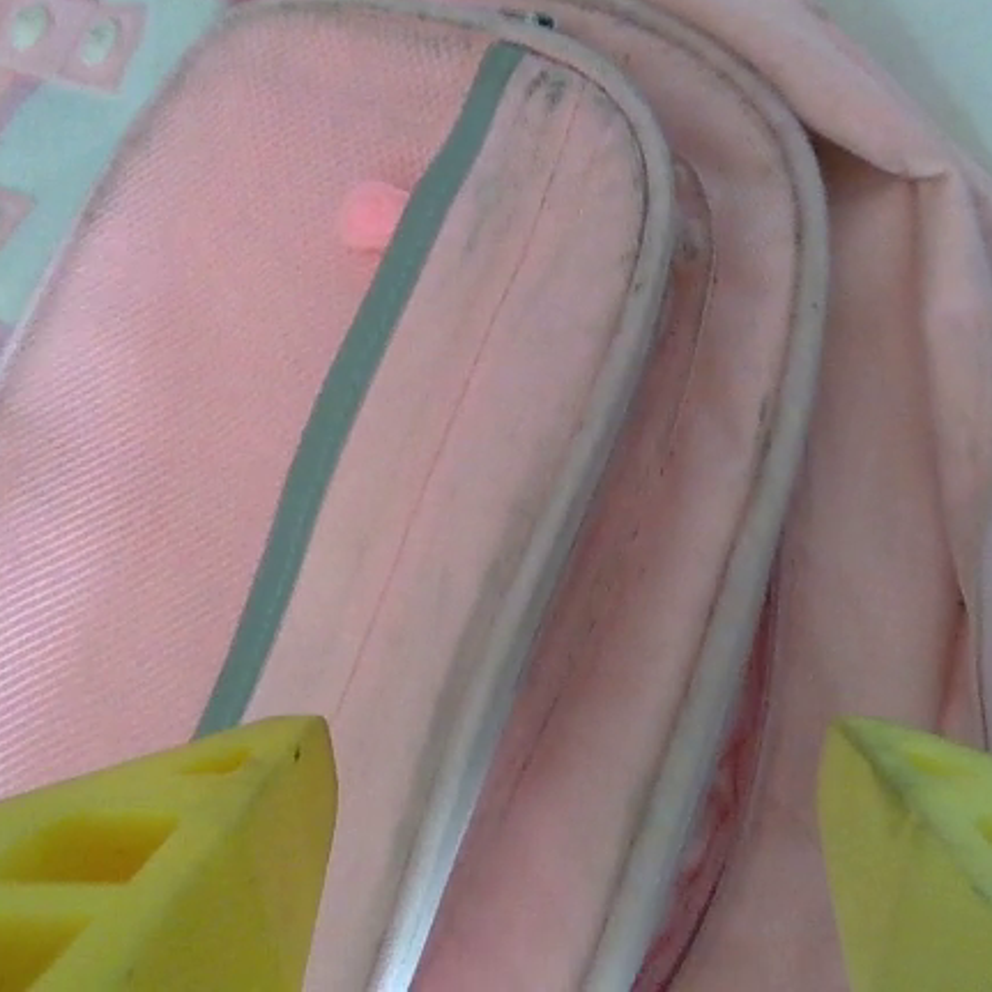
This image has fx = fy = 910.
> Scanning sideways across the image, starting from which edge, left or right, would the grey-green strip at (325,433) turn up later?
Right
> Would moving the gripper left in the camera's view bring it closer to the grey-green strip at (325,433)?
Yes
